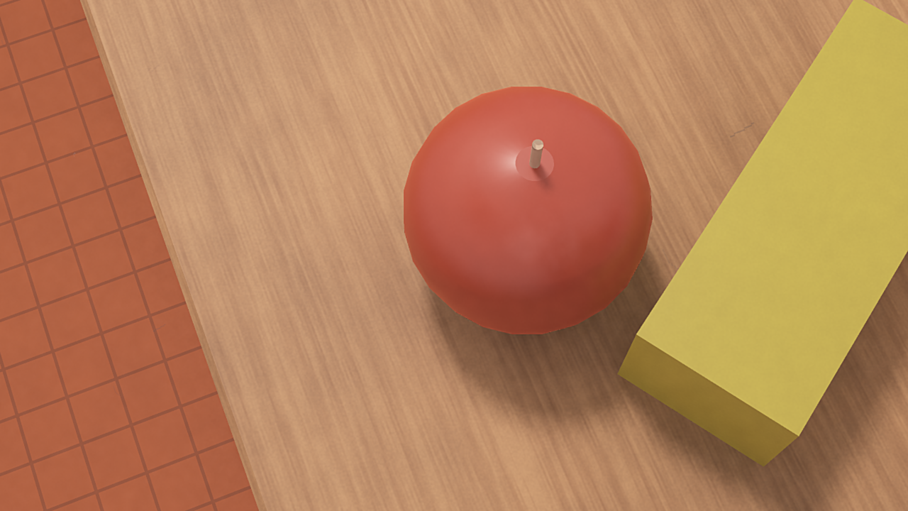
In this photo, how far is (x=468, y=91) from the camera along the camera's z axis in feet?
1.231

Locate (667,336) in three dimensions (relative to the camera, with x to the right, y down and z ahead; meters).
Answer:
(0.050, 0.019, 0.314)

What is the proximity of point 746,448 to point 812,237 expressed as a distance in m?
0.056

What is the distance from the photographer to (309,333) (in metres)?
0.350

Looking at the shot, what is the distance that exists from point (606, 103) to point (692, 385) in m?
0.093

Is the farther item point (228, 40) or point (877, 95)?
point (228, 40)

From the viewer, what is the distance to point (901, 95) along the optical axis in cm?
33.7

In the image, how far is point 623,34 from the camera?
0.382 meters

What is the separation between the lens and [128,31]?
14.98 inches

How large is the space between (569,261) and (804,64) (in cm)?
11.8

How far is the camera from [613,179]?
30.9 cm

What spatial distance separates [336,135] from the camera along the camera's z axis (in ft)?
1.213

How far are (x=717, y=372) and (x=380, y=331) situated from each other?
0.090 meters

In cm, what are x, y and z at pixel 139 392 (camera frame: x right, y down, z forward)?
(-27.3, 11.9, 115.7)

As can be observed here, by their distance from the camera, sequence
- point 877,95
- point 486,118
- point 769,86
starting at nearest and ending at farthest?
point 486,118, point 877,95, point 769,86

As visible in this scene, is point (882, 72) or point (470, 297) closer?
point (470, 297)

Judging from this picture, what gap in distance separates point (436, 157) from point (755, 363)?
89mm

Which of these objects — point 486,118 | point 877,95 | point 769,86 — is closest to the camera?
point 486,118

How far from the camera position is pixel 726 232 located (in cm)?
32.3

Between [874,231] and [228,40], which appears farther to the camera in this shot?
[228,40]

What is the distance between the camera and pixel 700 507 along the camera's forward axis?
33.5cm

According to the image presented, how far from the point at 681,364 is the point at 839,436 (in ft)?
0.190

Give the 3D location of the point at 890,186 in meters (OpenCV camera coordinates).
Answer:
(0.107, -0.017, 0.328)
